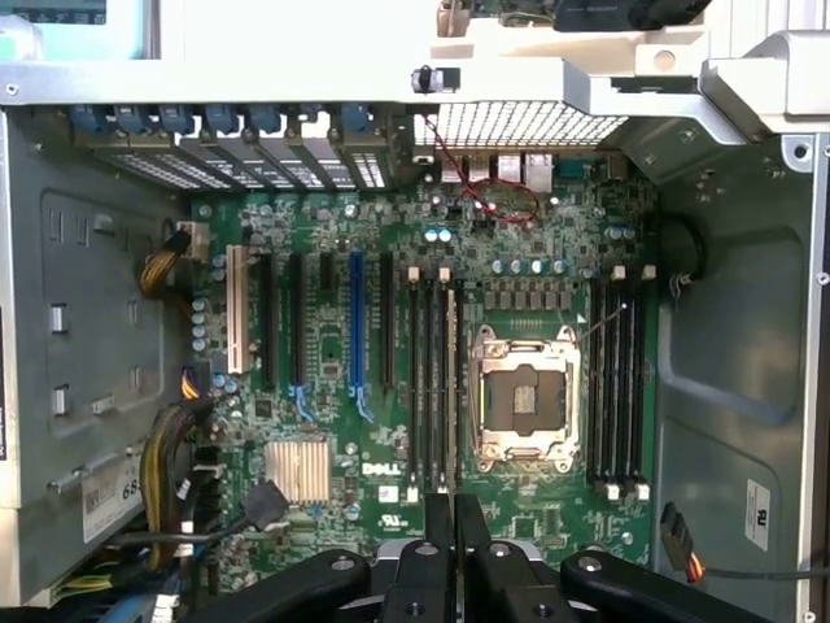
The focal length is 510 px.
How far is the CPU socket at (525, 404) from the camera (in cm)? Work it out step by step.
Actual size ≈ 8.3 cm
Endpoints: (525, 340), (525, 460)
Size in pixels = 460 − 340 = 120 px
Distance from the camera = focal length × actual size / size in pixels = 510 × 8.3 / 120 = 35.3 cm
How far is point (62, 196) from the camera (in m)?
0.236
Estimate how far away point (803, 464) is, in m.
0.205
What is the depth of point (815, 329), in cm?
20.2
